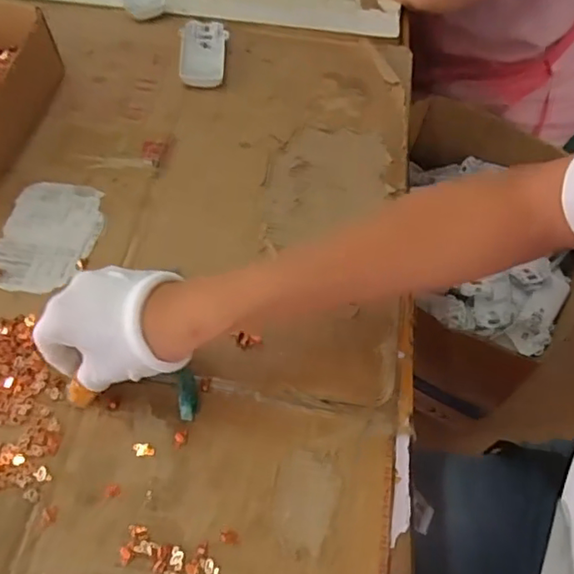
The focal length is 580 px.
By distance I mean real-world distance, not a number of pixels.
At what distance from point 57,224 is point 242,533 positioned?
30.9 centimetres

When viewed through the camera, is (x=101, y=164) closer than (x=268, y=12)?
Yes

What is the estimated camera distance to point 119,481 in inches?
15.51

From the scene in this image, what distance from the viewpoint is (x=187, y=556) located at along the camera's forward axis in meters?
0.37

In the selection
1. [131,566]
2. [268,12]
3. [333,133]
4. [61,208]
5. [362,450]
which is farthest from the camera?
[268,12]

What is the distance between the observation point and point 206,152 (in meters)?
0.57

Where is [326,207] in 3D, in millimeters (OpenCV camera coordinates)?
(37, -73, 537)

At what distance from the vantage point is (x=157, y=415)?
1.377 feet

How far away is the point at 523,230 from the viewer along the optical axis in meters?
0.37

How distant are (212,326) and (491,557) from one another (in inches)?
13.00

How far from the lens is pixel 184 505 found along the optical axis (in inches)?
15.19

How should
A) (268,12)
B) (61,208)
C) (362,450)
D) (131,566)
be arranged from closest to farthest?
(131,566) → (362,450) → (61,208) → (268,12)

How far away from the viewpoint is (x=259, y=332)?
0.45m

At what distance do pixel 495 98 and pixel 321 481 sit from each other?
692mm

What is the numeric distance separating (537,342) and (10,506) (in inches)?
22.88

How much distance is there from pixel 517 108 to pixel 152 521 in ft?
2.58

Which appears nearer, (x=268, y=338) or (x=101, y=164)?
(x=268, y=338)

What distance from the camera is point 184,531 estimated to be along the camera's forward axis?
1.234 ft

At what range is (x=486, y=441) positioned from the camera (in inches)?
30.75

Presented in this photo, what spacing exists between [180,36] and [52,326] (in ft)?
1.27

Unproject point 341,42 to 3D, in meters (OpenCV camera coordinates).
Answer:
(0.061, -0.272, 0.658)

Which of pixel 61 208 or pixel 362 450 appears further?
pixel 61 208

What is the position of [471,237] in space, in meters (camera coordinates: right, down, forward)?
(0.121, -0.032, 0.372)
